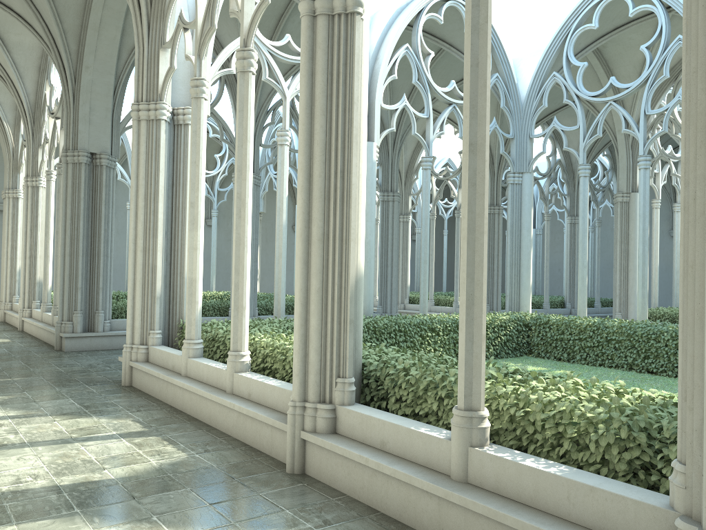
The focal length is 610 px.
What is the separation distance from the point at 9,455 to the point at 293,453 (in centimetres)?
255

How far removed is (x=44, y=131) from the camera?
634 inches

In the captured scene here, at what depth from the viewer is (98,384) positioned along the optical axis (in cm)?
877

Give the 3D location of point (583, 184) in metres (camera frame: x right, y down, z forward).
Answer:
(4.79, -1.67, 12.71)

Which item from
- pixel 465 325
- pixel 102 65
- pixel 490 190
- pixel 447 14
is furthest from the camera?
pixel 490 190

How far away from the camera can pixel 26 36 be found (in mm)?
14979

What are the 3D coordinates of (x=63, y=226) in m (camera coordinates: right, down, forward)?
(-5.93, -0.80, 12.50)

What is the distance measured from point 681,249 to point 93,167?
40.1ft

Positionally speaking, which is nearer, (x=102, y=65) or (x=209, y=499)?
(x=209, y=499)

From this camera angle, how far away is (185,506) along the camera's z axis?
428cm

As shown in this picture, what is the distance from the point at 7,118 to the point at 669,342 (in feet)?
61.6

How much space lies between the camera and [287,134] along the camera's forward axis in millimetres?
10266

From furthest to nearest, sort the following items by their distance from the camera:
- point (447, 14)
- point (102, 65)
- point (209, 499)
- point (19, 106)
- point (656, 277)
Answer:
point (656, 277), point (19, 106), point (447, 14), point (102, 65), point (209, 499)

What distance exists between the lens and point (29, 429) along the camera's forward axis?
6.24 m

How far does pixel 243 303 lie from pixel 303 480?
226cm

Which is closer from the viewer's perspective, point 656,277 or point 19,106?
point 19,106

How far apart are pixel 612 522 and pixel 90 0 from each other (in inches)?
496

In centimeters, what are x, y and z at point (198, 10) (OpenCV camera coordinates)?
(-194, -320, 768)

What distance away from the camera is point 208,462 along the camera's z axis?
5307mm

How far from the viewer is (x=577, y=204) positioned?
23179 millimetres

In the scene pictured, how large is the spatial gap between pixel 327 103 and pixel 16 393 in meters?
5.94

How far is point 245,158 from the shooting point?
6.59m

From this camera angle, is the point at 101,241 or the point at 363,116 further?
the point at 101,241
